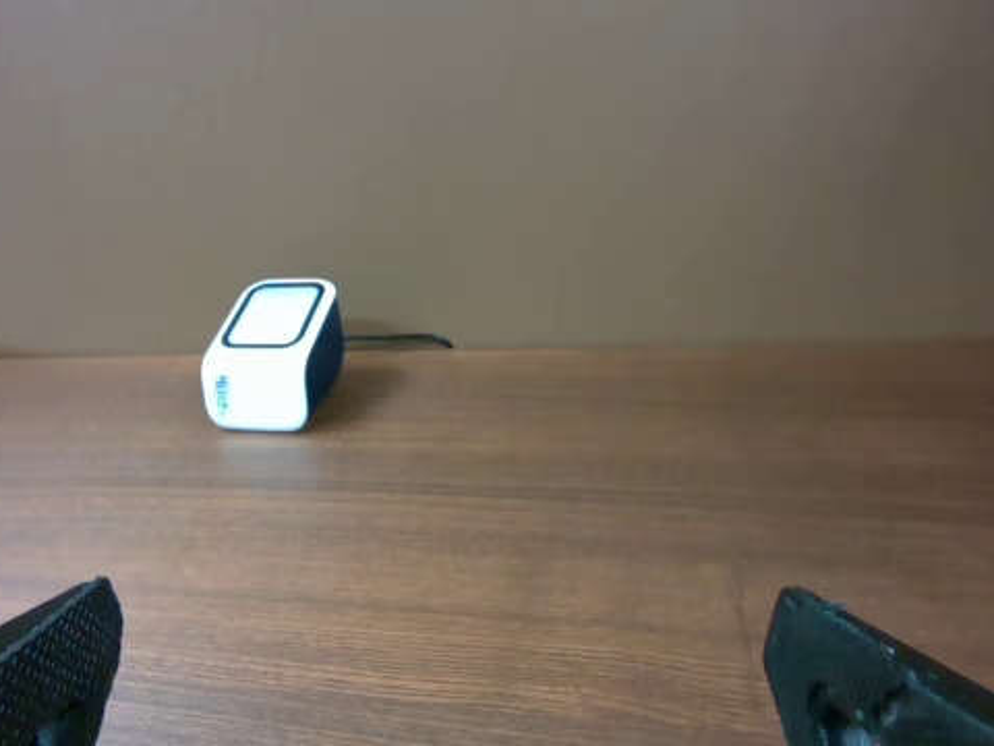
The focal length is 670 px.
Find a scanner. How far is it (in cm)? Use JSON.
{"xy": [270, 355], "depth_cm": 51.5}
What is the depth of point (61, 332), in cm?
71.7
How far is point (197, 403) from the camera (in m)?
0.593
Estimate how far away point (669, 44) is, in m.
0.502
